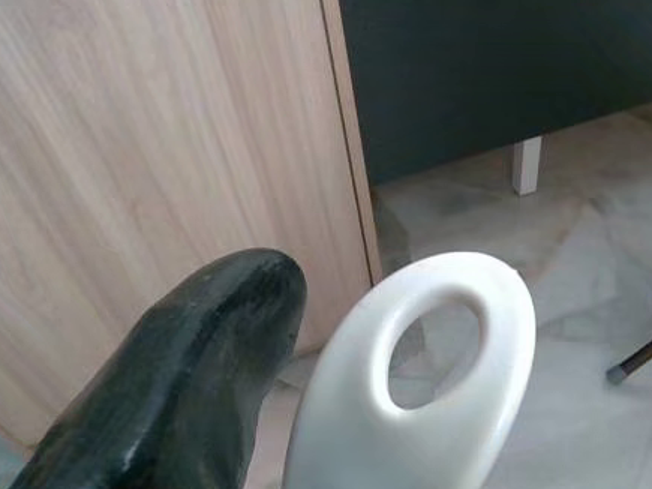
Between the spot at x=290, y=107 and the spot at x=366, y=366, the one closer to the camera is the spot at x=366, y=366.
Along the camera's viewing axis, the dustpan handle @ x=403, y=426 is 7.6cm out.
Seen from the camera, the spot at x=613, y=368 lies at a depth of 87.4cm.
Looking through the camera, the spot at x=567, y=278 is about 101.7cm away.
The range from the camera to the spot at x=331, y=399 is 8.5cm.
